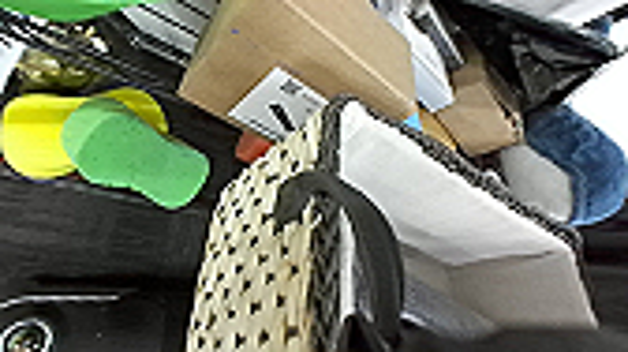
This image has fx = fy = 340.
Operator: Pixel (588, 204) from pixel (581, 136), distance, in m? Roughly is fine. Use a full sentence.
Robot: The real-world distance between pixel (588, 204) and pixel (581, 136) is approximately 0.10 m.
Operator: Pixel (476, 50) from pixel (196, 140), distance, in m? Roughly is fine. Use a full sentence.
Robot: The real-world distance between pixel (476, 50) and pixel (196, 140) is approximately 0.65 m.
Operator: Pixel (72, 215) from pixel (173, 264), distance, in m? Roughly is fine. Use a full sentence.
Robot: The real-world distance between pixel (72, 215) and pixel (173, 264) is approximately 0.24 m.
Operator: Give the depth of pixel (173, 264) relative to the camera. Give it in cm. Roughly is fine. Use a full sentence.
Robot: Pixel (173, 264) appears at a camera distance of 81 cm.
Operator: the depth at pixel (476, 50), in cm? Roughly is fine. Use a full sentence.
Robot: Seen from the camera, pixel (476, 50) lies at a depth of 51 cm.
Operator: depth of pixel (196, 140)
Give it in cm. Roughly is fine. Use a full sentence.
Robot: Pixel (196, 140) has a depth from the camera of 86 cm.
